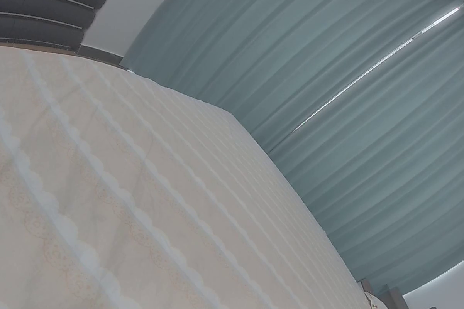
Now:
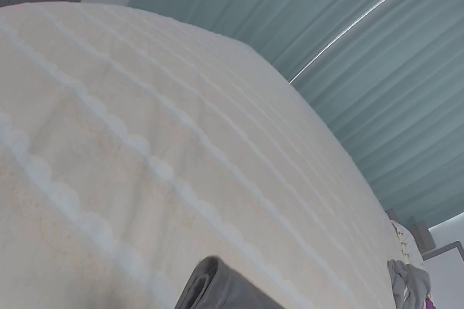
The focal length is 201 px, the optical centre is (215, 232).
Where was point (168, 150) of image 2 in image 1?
out of view
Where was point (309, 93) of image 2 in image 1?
[288, 163]
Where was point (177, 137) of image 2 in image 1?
[66, 293]
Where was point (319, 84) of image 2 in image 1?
[298, 155]
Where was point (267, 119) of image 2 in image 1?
[227, 218]
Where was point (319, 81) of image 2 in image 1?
[299, 152]
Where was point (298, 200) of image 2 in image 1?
out of view
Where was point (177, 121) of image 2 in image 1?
[74, 262]
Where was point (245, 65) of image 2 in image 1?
[219, 139]
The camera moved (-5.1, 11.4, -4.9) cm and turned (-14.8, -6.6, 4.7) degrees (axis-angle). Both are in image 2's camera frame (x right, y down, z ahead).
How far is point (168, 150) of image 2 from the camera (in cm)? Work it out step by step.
Same point in image 1: out of view, so can't triangulate
Depth ≈ 17.4 cm
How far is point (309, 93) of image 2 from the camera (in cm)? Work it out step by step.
Same point in image 1: (288, 163)
Lens distortion: too large to triangulate
Depth ≈ 110.8 cm
